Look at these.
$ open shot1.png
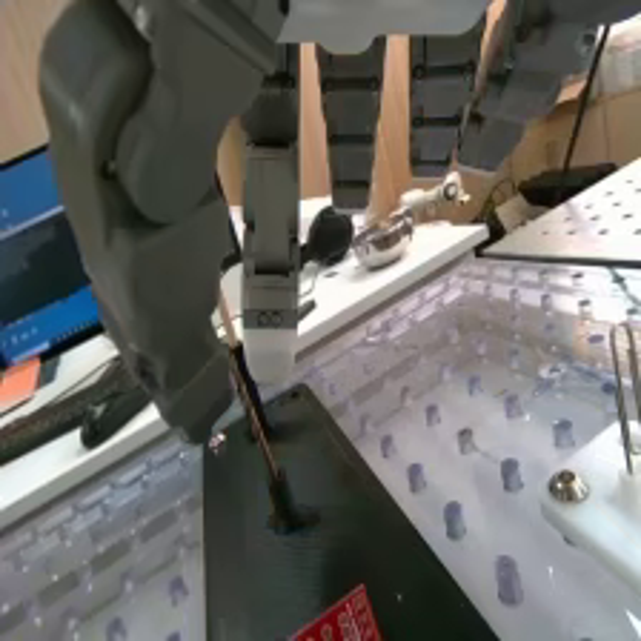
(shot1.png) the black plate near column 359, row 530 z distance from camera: 13.0 centimeters
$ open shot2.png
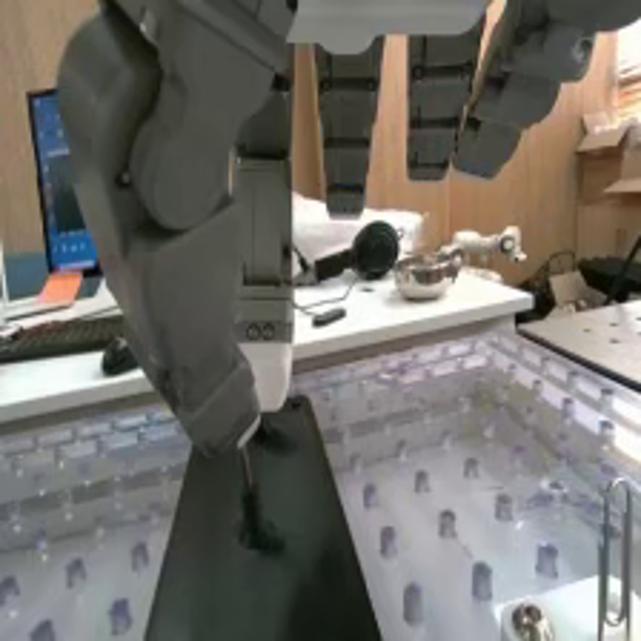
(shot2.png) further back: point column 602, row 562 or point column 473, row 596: Point column 473, row 596
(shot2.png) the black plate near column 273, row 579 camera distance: 12.9 centimeters
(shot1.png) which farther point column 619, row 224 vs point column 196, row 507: Point column 619, row 224
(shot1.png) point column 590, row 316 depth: 19.6 centimeters
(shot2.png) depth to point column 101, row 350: 68.9 centimeters
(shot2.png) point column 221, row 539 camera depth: 14.8 centimeters
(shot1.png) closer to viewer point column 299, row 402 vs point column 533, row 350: Point column 533, row 350
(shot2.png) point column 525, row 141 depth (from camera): 267.2 centimeters
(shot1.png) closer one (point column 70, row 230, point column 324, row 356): Point column 324, row 356
